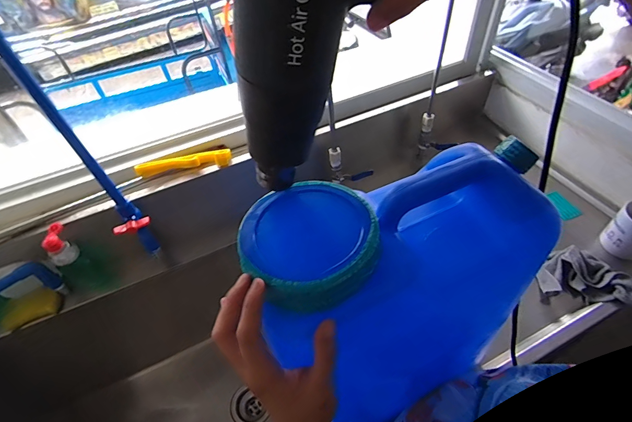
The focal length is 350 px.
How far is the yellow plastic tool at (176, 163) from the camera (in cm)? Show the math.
Edges: (134, 170), (232, 156)
Physical span across the view ≈ 22.0 cm
Apparent span = √((232 − 134)² + (170 − 156)²) = 99 px
Depth = focal length × physical span / apparent span = 350 × 22.0 / 99 = 77.8 cm
